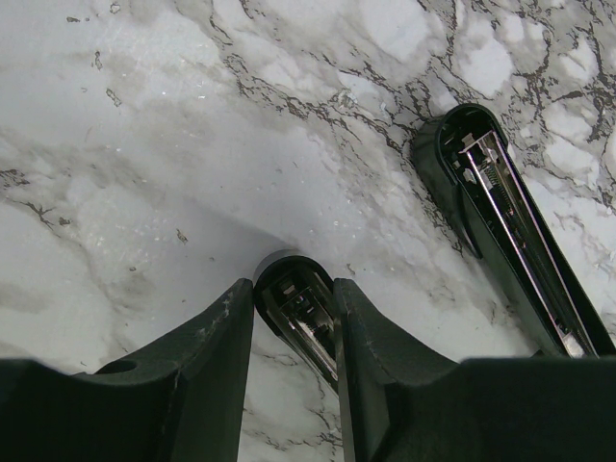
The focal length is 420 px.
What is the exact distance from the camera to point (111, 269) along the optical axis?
0.157 m

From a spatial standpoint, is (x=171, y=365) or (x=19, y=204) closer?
(x=171, y=365)

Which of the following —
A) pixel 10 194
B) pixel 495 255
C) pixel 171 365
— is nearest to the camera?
pixel 171 365

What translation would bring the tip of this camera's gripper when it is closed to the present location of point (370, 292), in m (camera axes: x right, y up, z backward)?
(0.031, -0.006, -0.032)

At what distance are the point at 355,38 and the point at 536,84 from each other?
82mm

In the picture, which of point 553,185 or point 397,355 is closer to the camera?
point 397,355

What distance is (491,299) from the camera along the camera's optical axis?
194 millimetres

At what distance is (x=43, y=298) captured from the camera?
155mm

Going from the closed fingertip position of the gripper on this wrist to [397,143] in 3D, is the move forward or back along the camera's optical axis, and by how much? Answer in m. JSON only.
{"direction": "forward", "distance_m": 0.019}

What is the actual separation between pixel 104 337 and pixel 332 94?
129mm

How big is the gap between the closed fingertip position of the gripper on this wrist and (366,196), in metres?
0.050

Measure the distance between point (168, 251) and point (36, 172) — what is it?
5.2 cm

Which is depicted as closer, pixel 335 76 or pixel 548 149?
pixel 335 76

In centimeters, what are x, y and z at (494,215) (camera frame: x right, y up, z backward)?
(6.9, 0.6, -15.4)

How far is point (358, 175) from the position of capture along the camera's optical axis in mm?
168

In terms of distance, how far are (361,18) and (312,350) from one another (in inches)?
5.00

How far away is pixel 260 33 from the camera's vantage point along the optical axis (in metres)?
0.149

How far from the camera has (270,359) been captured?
0.587ft

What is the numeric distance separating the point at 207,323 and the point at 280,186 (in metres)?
0.077

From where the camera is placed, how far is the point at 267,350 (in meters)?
0.178

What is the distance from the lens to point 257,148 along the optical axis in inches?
6.22

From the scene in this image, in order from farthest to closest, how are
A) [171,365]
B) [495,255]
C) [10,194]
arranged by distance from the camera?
[495,255] > [10,194] > [171,365]

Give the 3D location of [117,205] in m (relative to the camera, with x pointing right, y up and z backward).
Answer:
(-0.069, 0.009, -0.153)

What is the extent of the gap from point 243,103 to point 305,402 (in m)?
0.131

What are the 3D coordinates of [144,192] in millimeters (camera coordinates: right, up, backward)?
(-60, 14, -154)

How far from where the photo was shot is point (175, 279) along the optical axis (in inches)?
6.42

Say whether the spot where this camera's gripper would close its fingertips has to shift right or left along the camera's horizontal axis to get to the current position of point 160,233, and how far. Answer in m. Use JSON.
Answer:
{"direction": "left", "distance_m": 0.051}
